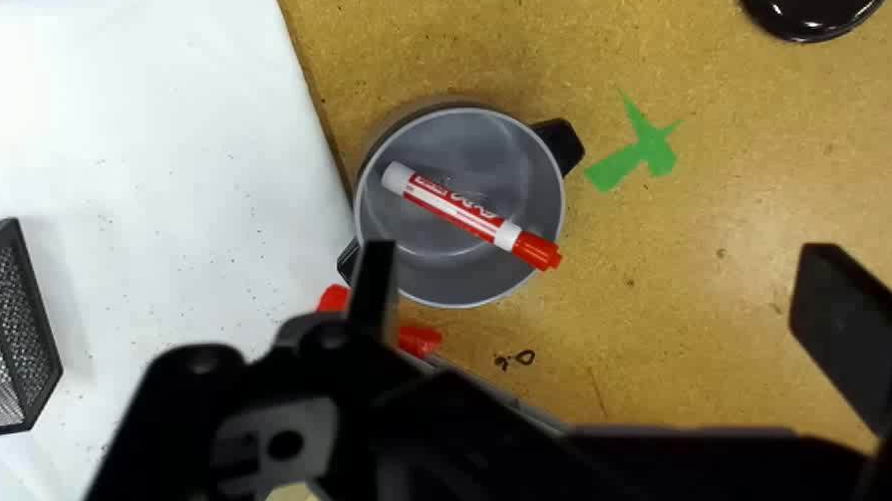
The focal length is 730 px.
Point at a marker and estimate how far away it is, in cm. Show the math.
Position in the image: (405, 183)
Endpoints: (385, 171), (559, 263)
Size in the image = √((559 − 385)² + (263 − 171)²) = 197 px
Real size ≈ 12.1 cm
Depth = focal length × real size / size in the image = 730 × 12.1 / 197 = 44.8 cm
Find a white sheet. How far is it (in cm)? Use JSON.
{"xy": [72, 97], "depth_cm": 42.2}
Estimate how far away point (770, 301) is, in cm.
56.3
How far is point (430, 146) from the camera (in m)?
0.468
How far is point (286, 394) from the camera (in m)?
0.111
